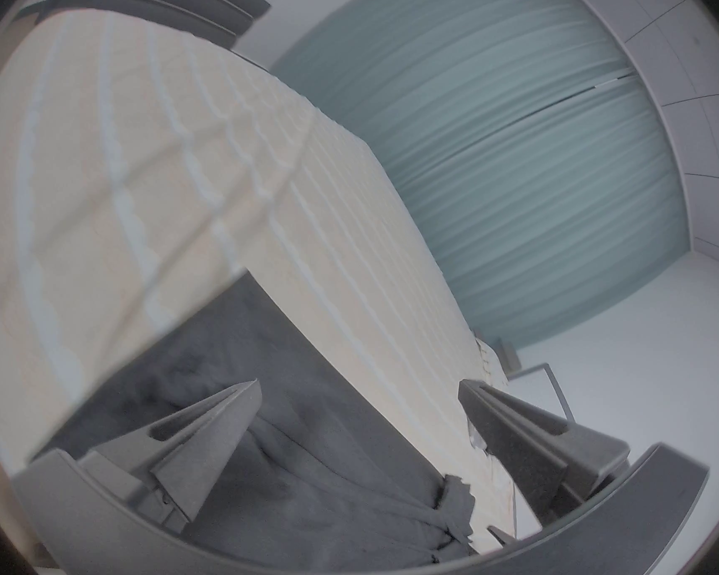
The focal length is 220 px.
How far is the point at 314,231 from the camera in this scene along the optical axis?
0.981ft

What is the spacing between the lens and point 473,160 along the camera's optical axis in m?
1.156

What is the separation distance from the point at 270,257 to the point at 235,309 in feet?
0.246

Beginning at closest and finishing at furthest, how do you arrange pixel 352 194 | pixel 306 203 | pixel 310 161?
pixel 306 203, pixel 310 161, pixel 352 194

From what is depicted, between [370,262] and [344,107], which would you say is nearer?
[370,262]

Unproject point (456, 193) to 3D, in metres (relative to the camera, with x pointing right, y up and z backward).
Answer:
(0.643, 0.619, -1.288)

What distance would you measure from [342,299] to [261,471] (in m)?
0.213

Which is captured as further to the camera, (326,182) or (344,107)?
(344,107)

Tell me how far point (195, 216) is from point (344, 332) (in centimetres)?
20.1

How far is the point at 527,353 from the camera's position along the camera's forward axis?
1498mm

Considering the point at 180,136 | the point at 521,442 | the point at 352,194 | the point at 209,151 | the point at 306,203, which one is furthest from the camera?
the point at 352,194

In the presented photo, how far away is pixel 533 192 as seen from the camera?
3.599 feet

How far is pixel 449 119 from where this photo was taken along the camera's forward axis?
109.3 centimetres

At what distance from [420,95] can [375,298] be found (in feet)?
4.886

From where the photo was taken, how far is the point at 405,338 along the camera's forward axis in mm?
406

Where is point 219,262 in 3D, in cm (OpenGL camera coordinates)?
(-11.6, 2.1, -16.1)

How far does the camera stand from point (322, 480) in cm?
14.7

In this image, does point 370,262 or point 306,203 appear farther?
point 370,262

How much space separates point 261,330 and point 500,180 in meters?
1.565

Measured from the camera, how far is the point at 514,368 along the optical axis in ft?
4.537

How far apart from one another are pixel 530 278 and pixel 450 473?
1.539 metres

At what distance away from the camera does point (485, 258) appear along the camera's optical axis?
55.42 inches

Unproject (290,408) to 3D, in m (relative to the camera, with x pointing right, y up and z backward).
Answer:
(-0.055, -0.098, -0.158)
